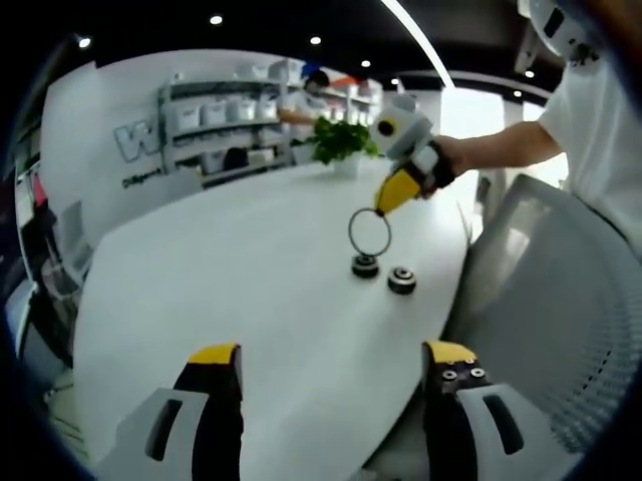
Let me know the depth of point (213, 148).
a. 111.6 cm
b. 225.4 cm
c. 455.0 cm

b. 225.4 cm

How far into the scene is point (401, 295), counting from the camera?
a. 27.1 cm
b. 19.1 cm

a. 27.1 cm

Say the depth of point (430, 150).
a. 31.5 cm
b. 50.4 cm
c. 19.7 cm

c. 19.7 cm

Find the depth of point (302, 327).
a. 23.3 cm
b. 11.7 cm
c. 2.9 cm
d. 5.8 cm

a. 23.3 cm

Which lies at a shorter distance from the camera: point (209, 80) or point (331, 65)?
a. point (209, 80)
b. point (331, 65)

a. point (209, 80)

